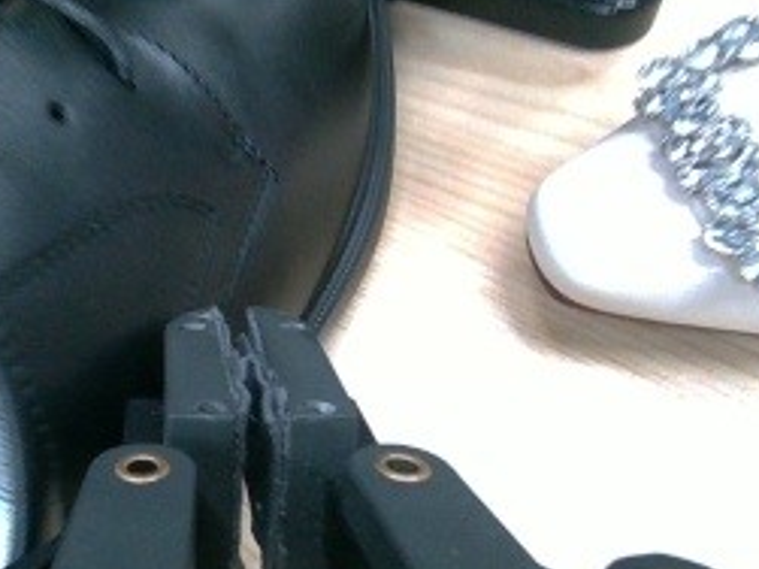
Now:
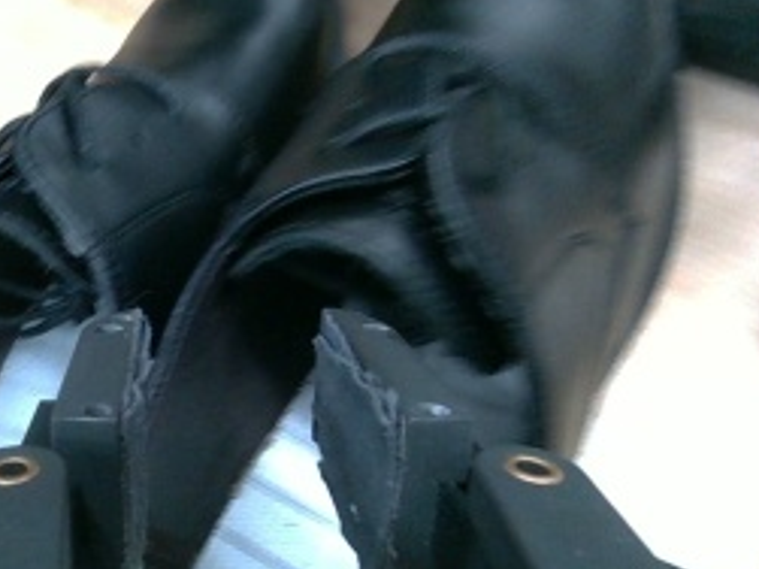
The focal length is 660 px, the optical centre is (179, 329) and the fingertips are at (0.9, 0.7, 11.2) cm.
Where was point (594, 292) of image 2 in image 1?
[212, 263]
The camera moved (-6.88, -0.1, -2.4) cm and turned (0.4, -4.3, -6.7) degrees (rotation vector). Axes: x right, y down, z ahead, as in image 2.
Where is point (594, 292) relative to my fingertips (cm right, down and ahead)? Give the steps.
In image 1: (212, 263)
Lens distortion: small
With the camera's turn undone = (212, 263) rotated by (-0.4, 4.3, 6.7) degrees = (269, 274)
Shift in x = 269 - 594 = -325 px
Pixels from centre = 269 - 179 = 90 px
Depth = (focal length * move right - pixels from centre * move ahead) / shift = (660 * (-6.88) - 90 * (-2.4)) / (-325) = (-4540.8 - (-216)) / (-325) = -4324.8 / (-325) = 13.3 cm
Right of the camera = (x - centre x) * depth / focal length = (594 - 179) * 13.3 / 660 = 8.4 cm
Down from the camera = (y - centre y) * depth / focal length = (292 - 329) * 13.3 / 660 = -0.7 cm
Offset = (right, down, depth) - fingertips = (8.4, -0.7, 13.3) - (0.9, 0.7, 11.2) = (7.5, -1.4, 2.1) cm
Between the fingers? no
